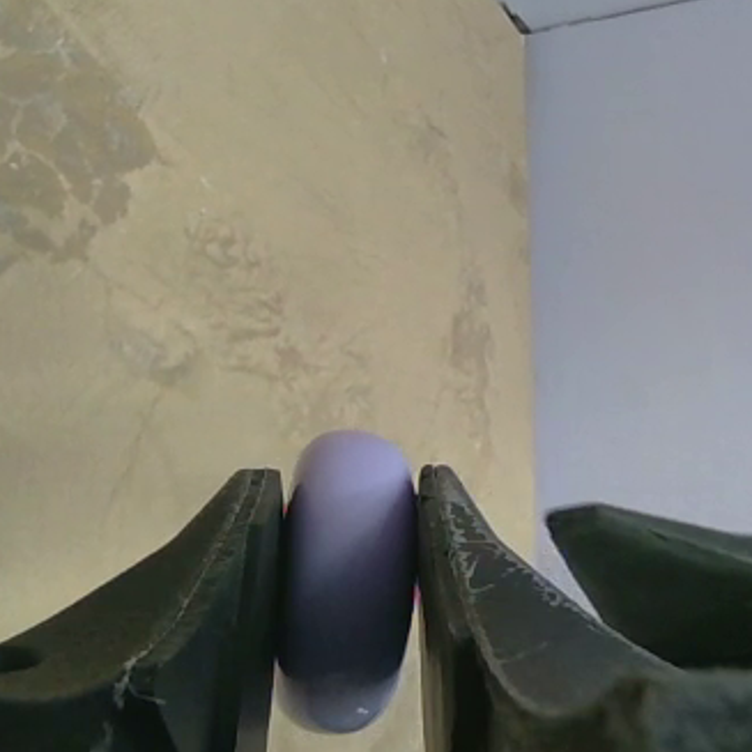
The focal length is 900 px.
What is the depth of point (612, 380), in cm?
76.4
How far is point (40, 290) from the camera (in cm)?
28.5
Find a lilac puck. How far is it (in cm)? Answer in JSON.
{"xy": [350, 511], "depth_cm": 13.9}
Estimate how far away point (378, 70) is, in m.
0.526
